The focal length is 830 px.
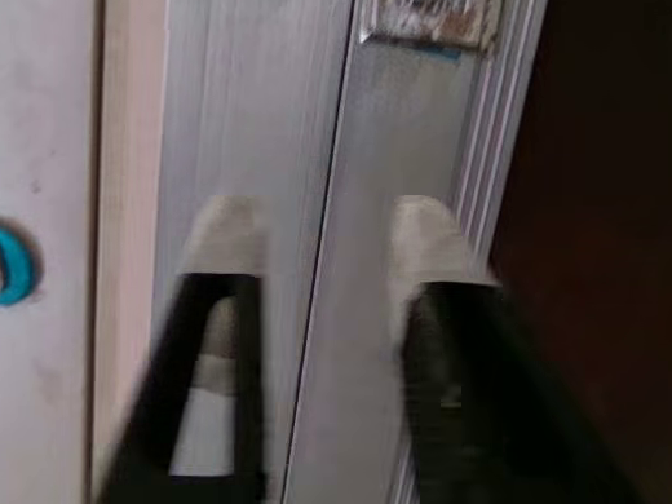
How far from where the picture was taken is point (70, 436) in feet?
1.562

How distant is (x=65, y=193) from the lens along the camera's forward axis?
0.427m

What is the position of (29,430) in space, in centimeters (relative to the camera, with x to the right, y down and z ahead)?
(-18.2, 10.6, 47.8)

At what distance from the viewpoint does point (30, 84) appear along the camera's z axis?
0.407 meters

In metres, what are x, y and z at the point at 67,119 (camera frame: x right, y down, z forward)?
(-0.137, -0.067, 0.413)

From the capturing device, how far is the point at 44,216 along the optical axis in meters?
0.433

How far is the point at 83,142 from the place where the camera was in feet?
1.369

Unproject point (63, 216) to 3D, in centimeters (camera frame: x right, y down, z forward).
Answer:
(-14.6, -1.9, 43.2)

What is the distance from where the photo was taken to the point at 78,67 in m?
0.401

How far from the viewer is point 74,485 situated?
1.597ft

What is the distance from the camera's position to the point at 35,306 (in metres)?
0.452

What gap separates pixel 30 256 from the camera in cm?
44.3
